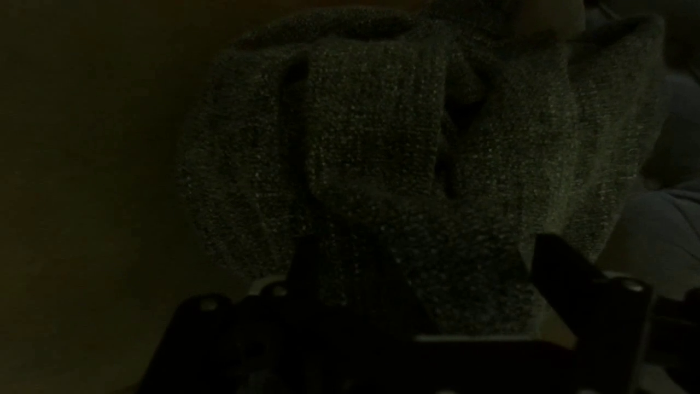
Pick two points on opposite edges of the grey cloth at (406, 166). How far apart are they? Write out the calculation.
Actual size ≈ 33.7 cm
Endpoints: (181, 165), (638, 169)
Size in pixels = √((638 - 181)² + (169 - 165)²) = 457 px
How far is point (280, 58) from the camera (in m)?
0.246
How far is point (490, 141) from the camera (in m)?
0.246
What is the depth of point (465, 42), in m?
0.360
